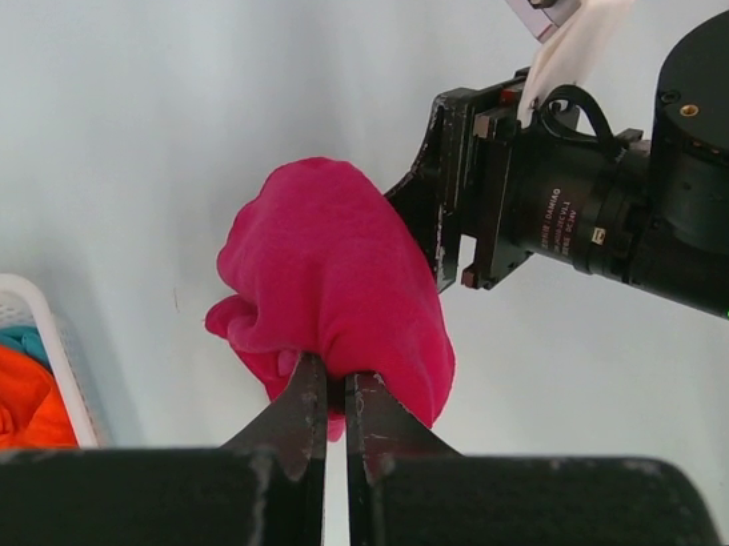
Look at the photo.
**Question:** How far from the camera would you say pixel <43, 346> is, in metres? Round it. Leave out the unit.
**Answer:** 0.44

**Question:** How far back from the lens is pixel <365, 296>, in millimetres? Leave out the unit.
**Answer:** 141

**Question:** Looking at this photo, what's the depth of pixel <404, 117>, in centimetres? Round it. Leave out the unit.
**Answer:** 53

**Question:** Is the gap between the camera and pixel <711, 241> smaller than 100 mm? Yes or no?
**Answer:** no

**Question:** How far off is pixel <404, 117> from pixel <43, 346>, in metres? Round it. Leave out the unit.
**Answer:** 0.40

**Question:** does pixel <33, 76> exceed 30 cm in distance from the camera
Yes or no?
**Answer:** yes

